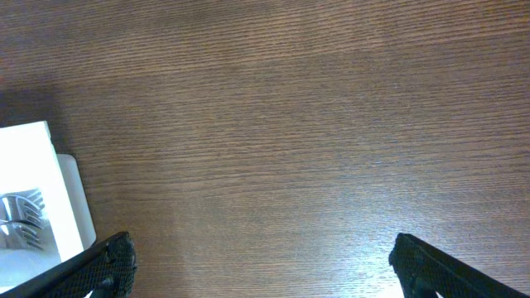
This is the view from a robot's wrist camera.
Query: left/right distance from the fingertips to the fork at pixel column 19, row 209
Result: I'd say 21.1 cm to the left.
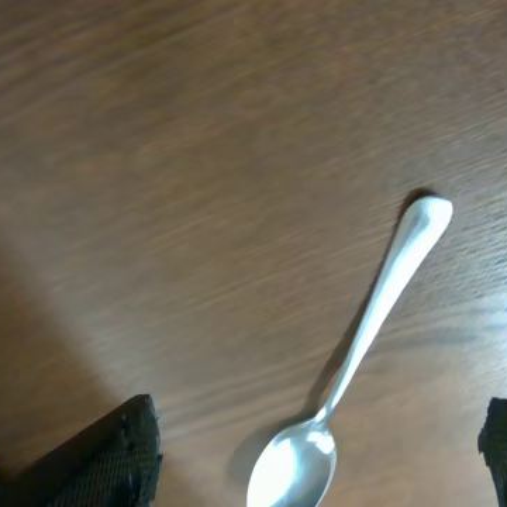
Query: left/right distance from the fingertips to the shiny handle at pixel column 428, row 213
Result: I'd say 4.5 cm to the right.
